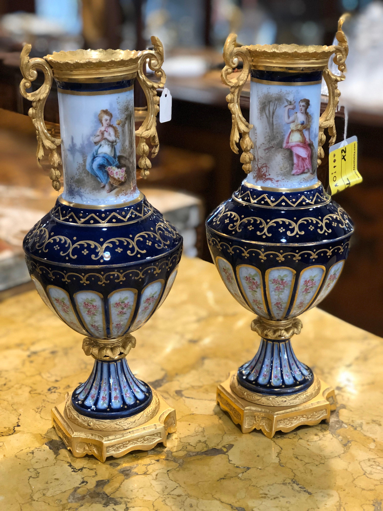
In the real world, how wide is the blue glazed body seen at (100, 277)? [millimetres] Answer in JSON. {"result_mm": 135}
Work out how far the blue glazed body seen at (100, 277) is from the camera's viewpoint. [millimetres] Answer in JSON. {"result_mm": 908}
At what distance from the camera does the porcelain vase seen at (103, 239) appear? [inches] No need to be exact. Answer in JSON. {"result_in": 36}
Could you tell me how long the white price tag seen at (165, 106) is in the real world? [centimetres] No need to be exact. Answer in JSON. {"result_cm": 3}
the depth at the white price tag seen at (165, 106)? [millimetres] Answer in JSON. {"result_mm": 985}
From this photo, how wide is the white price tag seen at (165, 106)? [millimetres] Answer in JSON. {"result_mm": 12}
